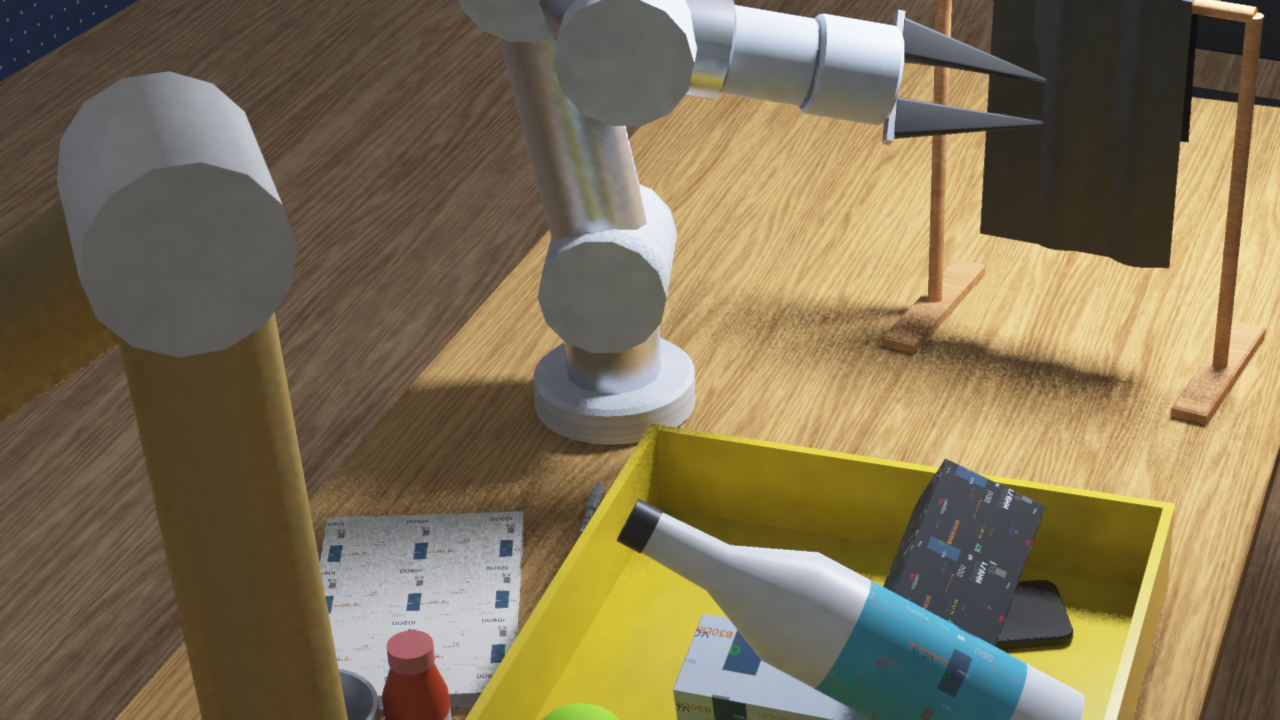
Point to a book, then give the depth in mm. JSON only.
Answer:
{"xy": [425, 591], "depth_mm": 1796}

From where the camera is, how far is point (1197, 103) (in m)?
2.51

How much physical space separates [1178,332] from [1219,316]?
102 mm

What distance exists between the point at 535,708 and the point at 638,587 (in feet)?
0.54

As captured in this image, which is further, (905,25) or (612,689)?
(905,25)

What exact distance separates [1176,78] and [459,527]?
0.67m

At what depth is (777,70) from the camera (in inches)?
70.73

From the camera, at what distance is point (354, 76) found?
4.92 meters

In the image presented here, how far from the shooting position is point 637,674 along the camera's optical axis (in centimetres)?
171.8

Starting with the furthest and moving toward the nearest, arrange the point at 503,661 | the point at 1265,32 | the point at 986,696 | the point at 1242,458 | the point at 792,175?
the point at 1265,32, the point at 792,175, the point at 1242,458, the point at 503,661, the point at 986,696

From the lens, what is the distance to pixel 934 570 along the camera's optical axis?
159.0cm

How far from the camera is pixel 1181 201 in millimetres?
2321

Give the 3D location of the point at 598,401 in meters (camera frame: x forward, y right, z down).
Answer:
(1.977, -0.034, 0.034)

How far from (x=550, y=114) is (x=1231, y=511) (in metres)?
0.61

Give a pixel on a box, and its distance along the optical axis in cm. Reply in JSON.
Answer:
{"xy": [965, 550], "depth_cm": 160.4}

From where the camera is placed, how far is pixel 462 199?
4.43 metres

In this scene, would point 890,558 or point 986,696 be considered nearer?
point 986,696

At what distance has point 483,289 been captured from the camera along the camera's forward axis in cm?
413.3

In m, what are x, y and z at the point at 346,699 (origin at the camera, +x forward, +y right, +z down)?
(1.576, -0.191, 0.221)
